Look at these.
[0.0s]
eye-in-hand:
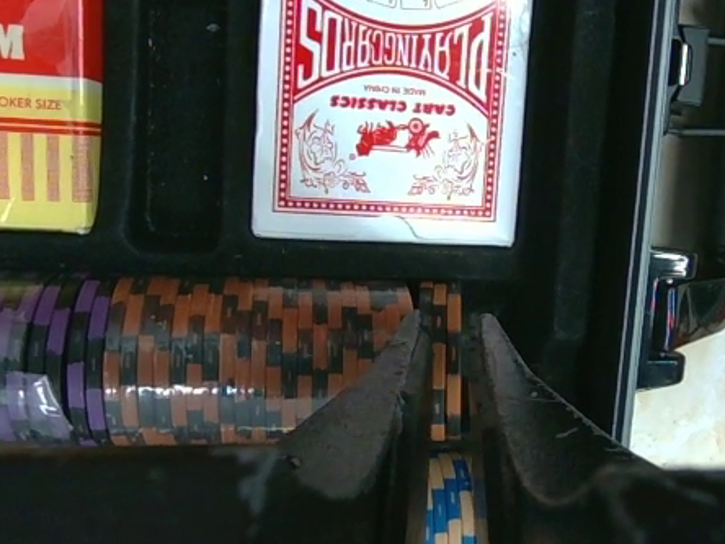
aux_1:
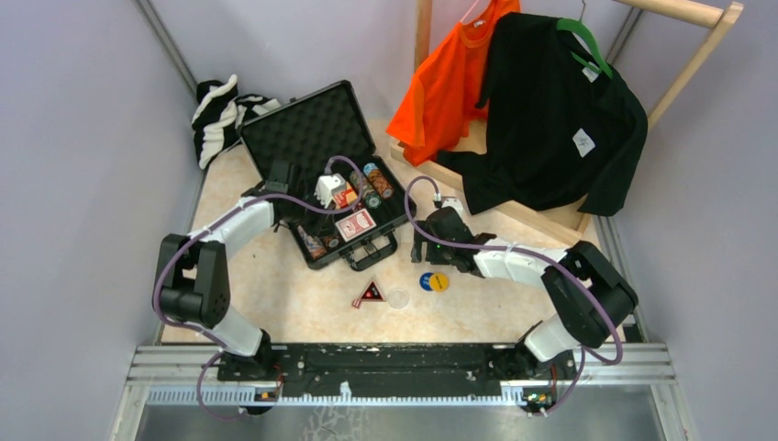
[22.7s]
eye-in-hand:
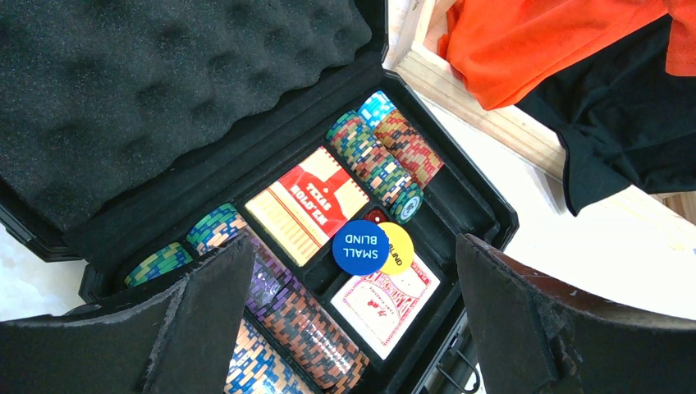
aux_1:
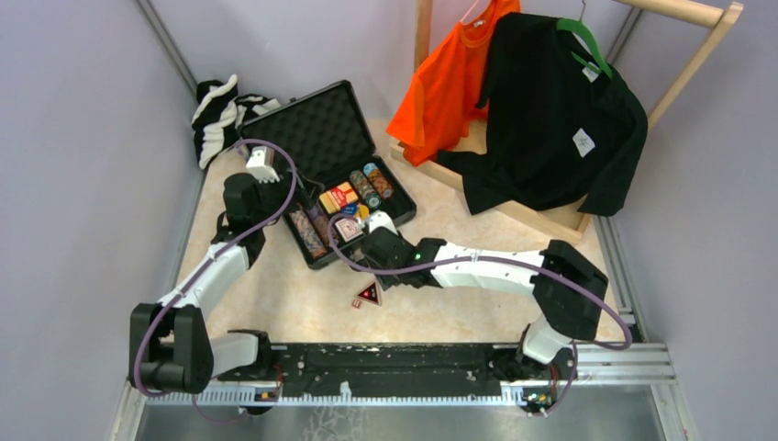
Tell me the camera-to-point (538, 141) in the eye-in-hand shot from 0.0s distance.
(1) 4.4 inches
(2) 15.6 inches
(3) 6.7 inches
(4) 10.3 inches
3
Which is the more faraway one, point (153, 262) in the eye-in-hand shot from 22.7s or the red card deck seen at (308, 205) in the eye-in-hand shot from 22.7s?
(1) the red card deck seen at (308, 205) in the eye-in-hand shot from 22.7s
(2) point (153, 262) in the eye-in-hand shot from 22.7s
1
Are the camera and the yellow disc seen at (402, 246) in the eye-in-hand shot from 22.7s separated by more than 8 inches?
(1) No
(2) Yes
2
